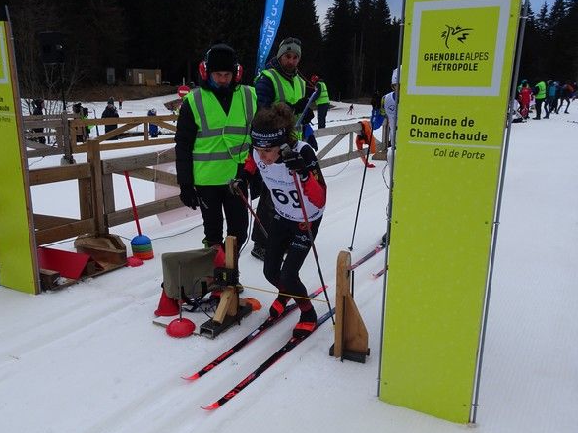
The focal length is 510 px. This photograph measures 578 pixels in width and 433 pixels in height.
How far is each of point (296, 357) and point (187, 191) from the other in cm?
174

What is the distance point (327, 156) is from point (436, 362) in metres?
11.4

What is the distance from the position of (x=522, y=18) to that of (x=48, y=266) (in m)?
4.35

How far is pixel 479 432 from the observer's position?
2.68 metres

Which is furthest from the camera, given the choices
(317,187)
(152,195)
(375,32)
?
(375,32)

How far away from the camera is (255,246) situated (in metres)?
5.41

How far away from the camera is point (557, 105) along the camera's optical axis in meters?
28.7

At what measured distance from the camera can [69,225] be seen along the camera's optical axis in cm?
513

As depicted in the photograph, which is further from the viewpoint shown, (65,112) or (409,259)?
(65,112)

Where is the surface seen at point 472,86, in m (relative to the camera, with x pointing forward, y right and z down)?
(2.37, 0.81, -0.58)

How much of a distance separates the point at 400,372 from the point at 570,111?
30.2 m

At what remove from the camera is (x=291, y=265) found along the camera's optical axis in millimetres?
3613

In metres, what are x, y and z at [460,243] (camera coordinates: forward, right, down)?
(2.55, 0.82, 0.13)

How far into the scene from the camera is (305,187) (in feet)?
10.6

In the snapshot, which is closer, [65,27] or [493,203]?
[493,203]

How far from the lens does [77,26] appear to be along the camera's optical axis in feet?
147

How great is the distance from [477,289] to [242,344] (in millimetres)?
1672

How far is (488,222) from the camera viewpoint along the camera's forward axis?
2459 millimetres

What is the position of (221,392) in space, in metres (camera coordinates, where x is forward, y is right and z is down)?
(3.00, -0.40, 1.05)

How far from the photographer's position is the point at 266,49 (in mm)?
11128

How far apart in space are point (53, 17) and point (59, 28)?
323 centimetres

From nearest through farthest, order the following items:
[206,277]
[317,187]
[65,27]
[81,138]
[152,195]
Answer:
1. [317,187]
2. [206,277]
3. [152,195]
4. [81,138]
5. [65,27]

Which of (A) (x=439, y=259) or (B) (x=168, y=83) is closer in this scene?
(A) (x=439, y=259)
